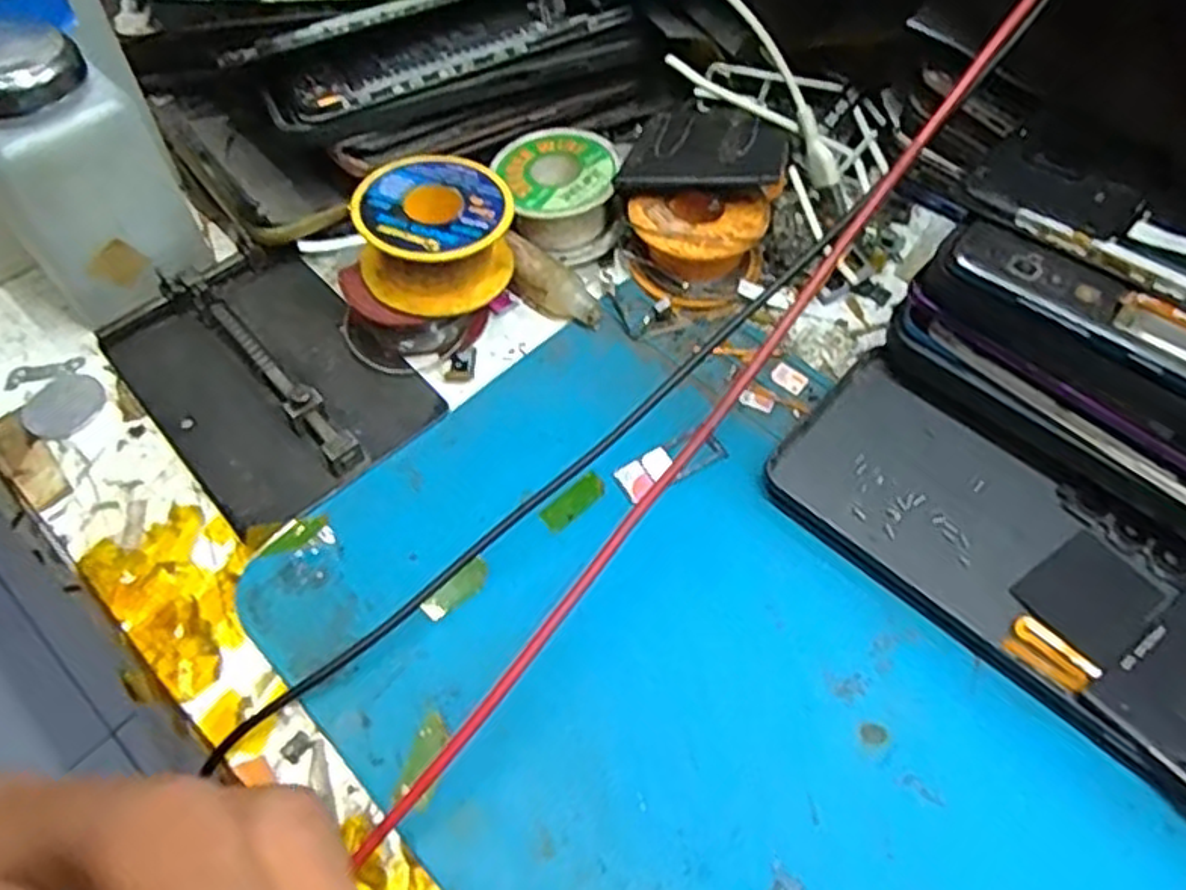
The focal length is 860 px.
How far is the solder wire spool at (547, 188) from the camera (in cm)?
35.8
